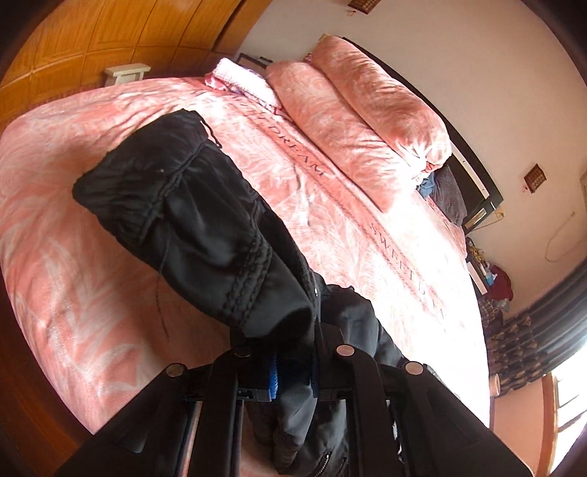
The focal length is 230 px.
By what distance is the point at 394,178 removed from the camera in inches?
23.40

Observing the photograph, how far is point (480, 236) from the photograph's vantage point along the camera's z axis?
5.184 ft

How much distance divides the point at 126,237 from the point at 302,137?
2.162 ft

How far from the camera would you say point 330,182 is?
53.7cm

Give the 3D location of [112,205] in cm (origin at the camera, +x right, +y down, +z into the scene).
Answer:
(-7.1, -1.7, 6.5)

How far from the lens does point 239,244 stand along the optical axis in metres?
0.082

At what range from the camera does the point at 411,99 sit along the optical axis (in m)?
0.516

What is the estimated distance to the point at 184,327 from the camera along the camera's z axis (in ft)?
0.599

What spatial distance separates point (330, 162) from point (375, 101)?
24.8 cm

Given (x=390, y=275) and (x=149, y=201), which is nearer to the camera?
(x=149, y=201)

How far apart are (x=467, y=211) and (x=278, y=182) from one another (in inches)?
76.18

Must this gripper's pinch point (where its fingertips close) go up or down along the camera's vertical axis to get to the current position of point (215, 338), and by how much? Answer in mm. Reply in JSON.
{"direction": "down", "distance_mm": 50}

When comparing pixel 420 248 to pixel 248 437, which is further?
pixel 420 248

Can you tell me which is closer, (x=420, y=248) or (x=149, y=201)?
(x=149, y=201)

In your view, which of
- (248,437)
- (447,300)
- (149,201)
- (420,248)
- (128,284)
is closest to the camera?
(149,201)

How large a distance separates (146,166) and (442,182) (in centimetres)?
181.2

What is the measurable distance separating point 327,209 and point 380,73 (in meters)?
0.558

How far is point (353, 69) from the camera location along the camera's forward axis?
0.537 metres

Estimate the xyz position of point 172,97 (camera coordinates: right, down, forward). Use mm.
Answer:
(-294, -368, 394)

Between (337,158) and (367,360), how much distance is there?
0.638 m

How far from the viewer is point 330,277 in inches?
13.40

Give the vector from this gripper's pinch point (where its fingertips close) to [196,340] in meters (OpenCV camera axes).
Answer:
(-0.089, 0.049, 0.052)

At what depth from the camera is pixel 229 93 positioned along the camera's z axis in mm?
551

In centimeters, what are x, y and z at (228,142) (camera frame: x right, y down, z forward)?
(-12.9, -20.9, 39.4)

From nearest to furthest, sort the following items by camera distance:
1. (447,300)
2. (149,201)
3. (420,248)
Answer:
1. (149,201)
2. (447,300)
3. (420,248)

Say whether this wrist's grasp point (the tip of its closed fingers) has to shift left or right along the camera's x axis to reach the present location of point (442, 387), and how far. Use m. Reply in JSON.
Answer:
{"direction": "right", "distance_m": 0.048}

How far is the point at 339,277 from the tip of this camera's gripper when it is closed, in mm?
233
